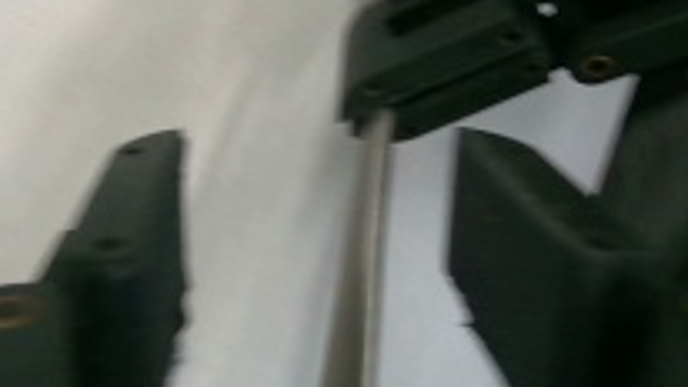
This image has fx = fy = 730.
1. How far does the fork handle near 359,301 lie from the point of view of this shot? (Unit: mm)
179 millimeters
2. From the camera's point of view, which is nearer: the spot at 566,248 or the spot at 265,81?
The spot at 566,248
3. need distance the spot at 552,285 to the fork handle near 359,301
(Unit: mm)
102 millimeters
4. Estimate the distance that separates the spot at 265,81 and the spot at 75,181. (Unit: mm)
52 millimeters
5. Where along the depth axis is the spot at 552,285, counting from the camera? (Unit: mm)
80 millimeters
